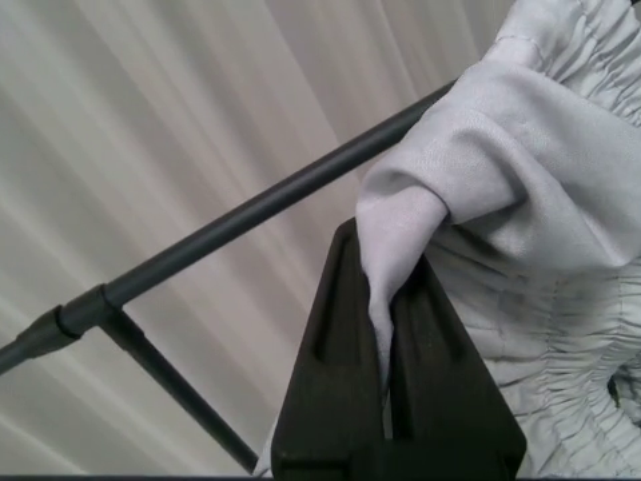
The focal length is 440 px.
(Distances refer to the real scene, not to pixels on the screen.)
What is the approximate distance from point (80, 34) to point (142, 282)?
0.67 meters

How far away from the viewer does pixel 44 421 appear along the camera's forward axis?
3.660 feet

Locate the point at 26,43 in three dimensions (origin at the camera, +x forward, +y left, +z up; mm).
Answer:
(809, 544, 365)

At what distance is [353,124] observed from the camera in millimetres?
1022

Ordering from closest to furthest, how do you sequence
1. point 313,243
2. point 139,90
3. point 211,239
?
1. point 211,239
2. point 139,90
3. point 313,243

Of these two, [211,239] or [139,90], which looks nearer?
[211,239]

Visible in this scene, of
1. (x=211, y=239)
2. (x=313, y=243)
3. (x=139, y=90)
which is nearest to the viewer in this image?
(x=211, y=239)

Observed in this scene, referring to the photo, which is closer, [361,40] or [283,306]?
[361,40]

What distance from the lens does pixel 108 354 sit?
1.10 meters

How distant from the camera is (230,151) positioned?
3.201 feet

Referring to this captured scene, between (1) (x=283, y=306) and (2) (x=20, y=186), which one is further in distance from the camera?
(1) (x=283, y=306)

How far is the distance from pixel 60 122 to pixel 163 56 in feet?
0.80

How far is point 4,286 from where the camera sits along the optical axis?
3.146 ft

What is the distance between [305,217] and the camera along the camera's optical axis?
42.65 inches

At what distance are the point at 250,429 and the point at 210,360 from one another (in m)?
0.27

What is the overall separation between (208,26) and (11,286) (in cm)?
70.7

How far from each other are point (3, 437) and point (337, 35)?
1.26 meters

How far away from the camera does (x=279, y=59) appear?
92.6 centimetres

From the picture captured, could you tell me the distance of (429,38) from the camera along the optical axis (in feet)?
3.23

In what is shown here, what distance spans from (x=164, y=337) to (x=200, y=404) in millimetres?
675

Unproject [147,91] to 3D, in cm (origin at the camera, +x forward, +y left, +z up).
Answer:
(88.9, 35.1, 30.4)

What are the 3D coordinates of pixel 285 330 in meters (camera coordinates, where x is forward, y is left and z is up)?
(1.193, 0.096, -0.248)

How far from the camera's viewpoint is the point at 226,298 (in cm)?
111.9
